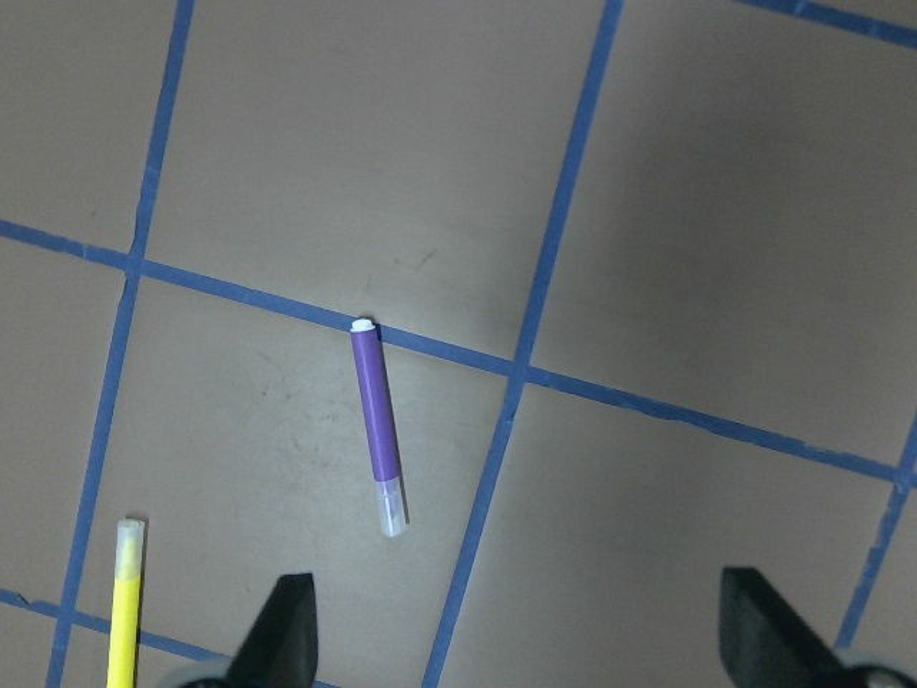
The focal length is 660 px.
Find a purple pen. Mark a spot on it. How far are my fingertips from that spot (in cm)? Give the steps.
Where the fingertips would meet: at (513, 585), depth: about 16.0 cm
Purple pen: at (364, 337), depth: about 39.2 cm
Ahead = object depth - fingertip depth = 39.2 - 16.0 = 23.2 cm
Right of the fingertips: about -7.0 cm
Down from the fingertips: about -6.3 cm
Straight-line distance = sqrt(ahead^2 + right^2 + down^2) = sqrt(23.2^2 + (-7.0)^2 + (-6.3)^2) = 25.0 cm
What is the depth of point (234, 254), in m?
0.402
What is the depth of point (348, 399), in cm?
41.0
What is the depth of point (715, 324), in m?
0.393
